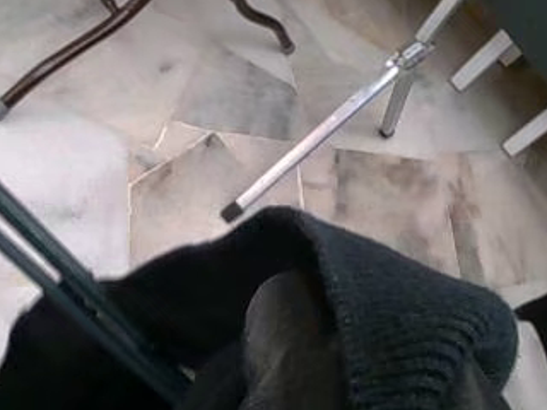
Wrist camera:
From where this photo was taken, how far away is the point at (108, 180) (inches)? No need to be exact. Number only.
40

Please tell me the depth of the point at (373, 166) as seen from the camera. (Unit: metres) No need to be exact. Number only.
1.31

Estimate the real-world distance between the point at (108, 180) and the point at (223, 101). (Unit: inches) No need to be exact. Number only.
11

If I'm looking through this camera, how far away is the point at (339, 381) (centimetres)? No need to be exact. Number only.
7

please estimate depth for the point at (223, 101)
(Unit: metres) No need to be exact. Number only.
1.21

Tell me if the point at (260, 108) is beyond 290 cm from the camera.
No.

